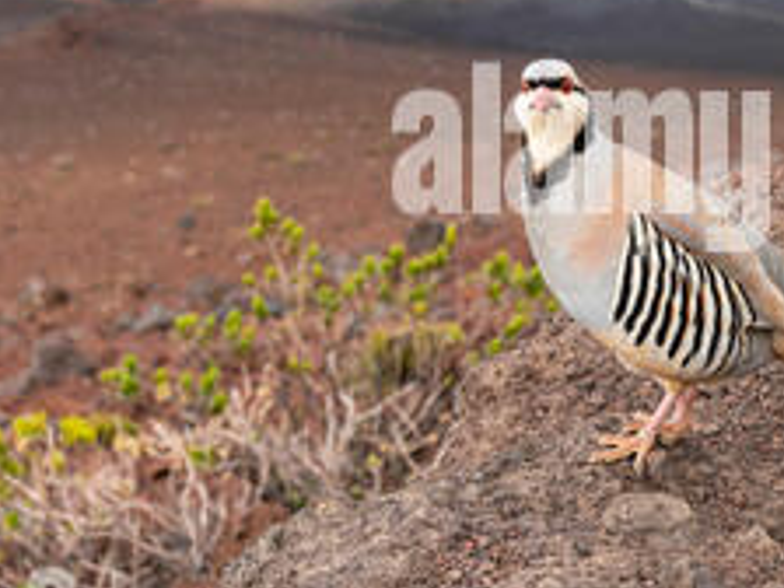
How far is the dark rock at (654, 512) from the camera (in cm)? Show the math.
Edges: (604, 512), (694, 512)
True size ≈ 19.6 cm
Apparent size = 694 - 604 = 90 px
Focal length ≈ 1340 px
Distance from the camera = focal length × true size / apparent size = 1340 × 19.6 / 90 = 291.8 cm
